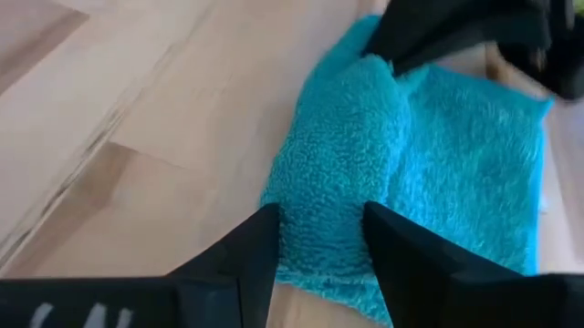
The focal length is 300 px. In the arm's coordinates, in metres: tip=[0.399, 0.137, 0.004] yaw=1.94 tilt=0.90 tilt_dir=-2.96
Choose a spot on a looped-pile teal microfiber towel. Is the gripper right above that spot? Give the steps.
Looped-pile teal microfiber towel: pixel (421, 141)
Spot straight below the gripper: (323, 215)
Gap right in the picture ≈ 0.058 m
Gap up in the picture ≈ 0.047 m
Picture right, in the arm's axes = (cos(yaw), sin(yaw)) = (cos(1.94), sin(1.94)) = (-0.361, 0.933)
Picture up, in the arm's axes = (-sin(yaw), cos(yaw)) = (-0.933, -0.361)
Move = gap right × picture right + gap up × picture up = 0.058 × (-0.361, 0.933) + 0.047 × (-0.933, -0.361) = (-0.065, 0.037) m
Goal = tip + move = (0.399, 0.137) + (-0.065, 0.037) = (0.334, 0.174) m
Distance to move = √((-0.065)² + 0.037²) = 0.075 m
Lined up (within 0.02 m)? 0.075 ≥ 0.02, so no
